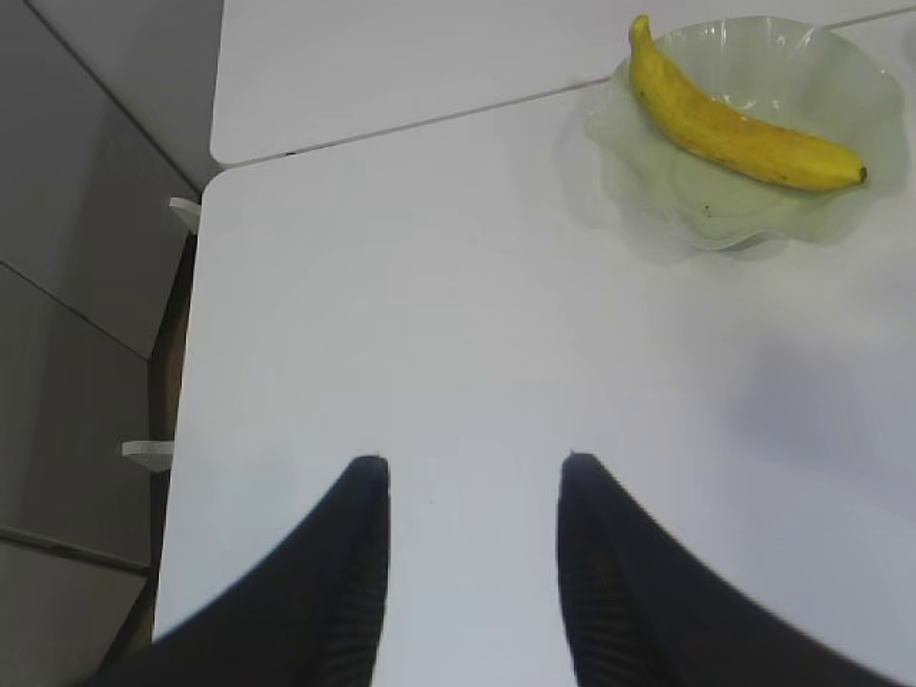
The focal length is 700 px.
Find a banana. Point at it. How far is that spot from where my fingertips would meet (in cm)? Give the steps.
Where the fingertips would meet: pixel (471, 505), depth ≈ 12.0 cm
Banana: pixel (770, 153), depth ≈ 51.8 cm
Ahead = object depth - fingertip depth = 51.8 - 12.0 = 39.8 cm
Right of the fingertips ≈ 22.6 cm
Down from the fingertips ≈ -15.3 cm
Straight-line distance = √(ahead² + right² + down²) = √(39.8² + 22.6² + (-15.3)²) = 48.3 cm
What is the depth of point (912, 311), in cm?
47.2
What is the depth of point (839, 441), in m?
0.443
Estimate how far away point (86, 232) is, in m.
1.279
